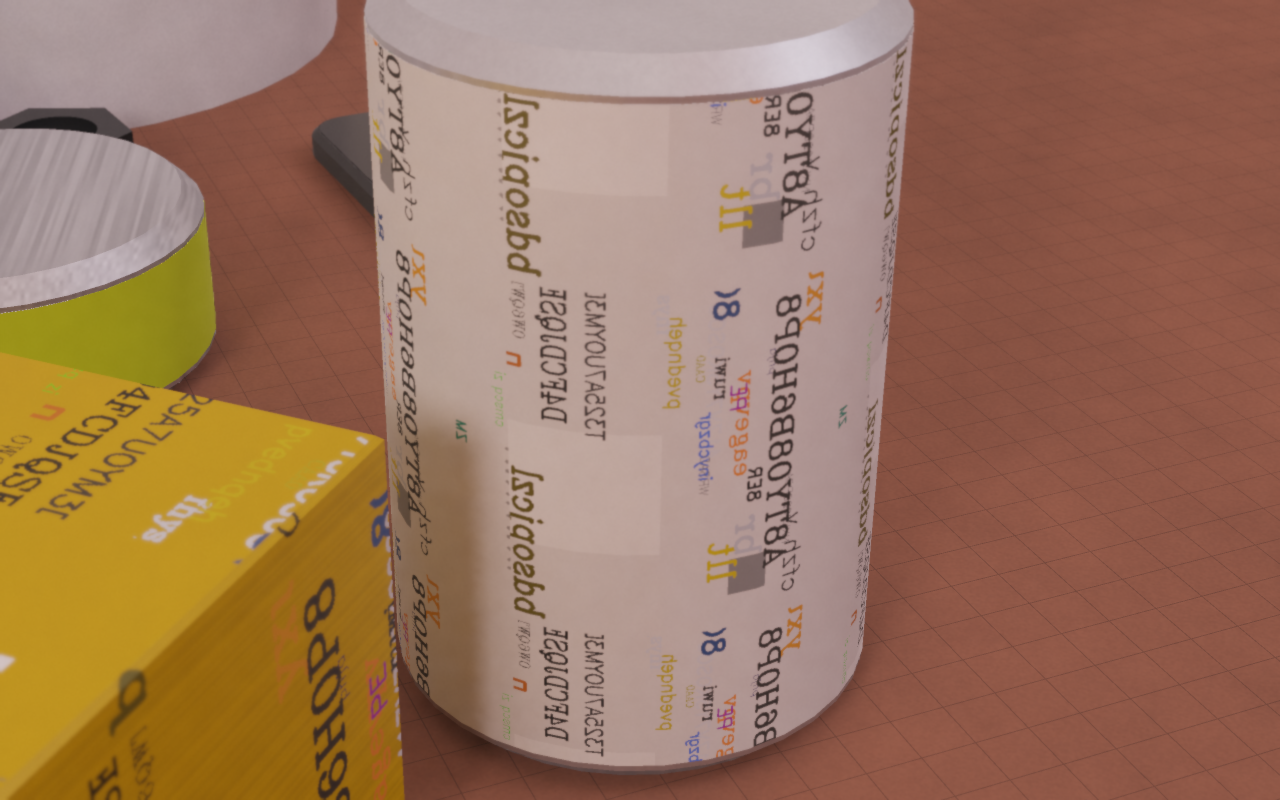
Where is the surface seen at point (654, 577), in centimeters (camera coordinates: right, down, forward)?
(0.2, 2.4, 26.8)

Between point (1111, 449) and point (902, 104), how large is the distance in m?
0.135

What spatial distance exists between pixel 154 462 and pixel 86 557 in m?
0.020

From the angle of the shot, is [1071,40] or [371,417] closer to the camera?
[371,417]

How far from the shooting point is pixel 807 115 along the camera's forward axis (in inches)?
9.55

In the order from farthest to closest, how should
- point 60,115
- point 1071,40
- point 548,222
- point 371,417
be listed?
1. point 1071,40
2. point 60,115
3. point 371,417
4. point 548,222

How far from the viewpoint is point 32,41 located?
49.3 cm

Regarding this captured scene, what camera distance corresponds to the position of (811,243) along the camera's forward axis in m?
0.252

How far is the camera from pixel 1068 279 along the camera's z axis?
442 mm

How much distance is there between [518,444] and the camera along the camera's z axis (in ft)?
0.857

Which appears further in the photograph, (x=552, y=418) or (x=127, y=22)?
(x=127, y=22)

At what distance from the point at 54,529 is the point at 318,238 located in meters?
0.247

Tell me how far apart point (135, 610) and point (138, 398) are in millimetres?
46

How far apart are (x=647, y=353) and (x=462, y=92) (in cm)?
4.0

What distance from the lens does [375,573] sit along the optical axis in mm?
240

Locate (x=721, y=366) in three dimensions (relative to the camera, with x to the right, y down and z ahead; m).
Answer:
(0.010, -0.004, 0.254)

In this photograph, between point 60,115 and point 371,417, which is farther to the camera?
point 60,115

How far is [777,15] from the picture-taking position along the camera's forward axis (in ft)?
0.820

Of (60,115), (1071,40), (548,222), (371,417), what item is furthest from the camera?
(1071,40)

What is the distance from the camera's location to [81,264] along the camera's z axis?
0.360m

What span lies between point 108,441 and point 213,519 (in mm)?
23

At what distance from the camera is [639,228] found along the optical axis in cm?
24.3

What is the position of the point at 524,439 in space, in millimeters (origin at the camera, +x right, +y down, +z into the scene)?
(-15, 5, 260)
